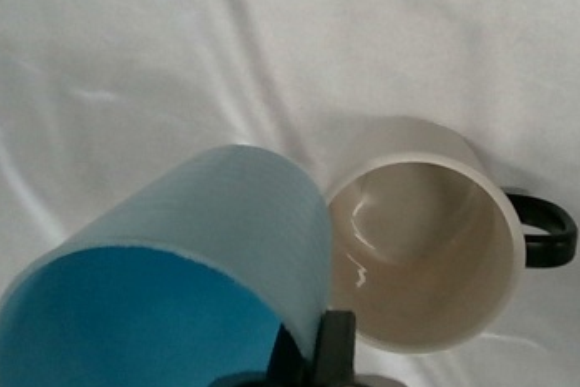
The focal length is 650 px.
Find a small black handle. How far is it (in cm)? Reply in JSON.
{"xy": [550, 249], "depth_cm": 30.6}
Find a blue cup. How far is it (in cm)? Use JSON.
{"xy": [167, 299], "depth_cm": 19.8}
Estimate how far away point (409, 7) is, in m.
0.335
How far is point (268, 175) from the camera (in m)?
0.179
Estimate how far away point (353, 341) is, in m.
0.145
